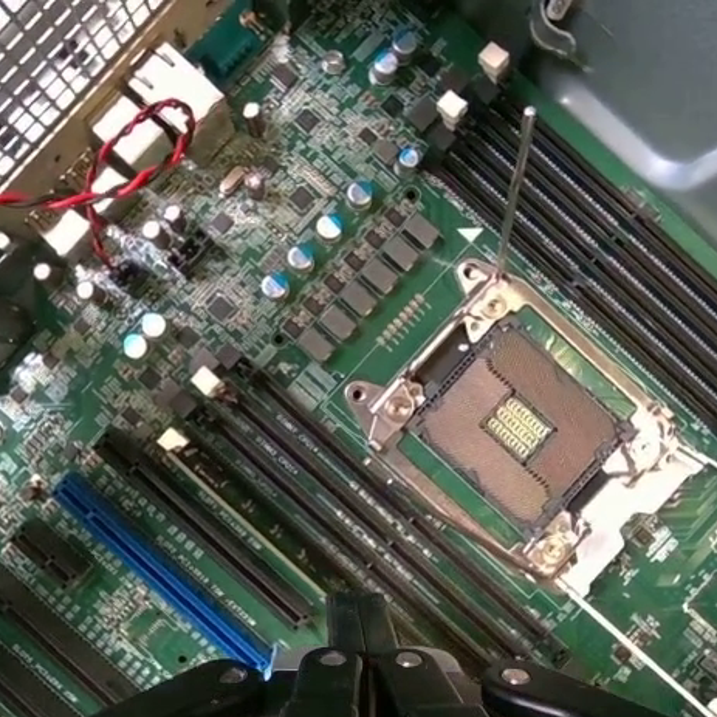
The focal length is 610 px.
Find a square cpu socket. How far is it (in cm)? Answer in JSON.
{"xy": [507, 417], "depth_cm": 20.7}
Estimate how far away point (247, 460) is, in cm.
20.2
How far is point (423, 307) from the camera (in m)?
0.21
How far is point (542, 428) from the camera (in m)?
0.21
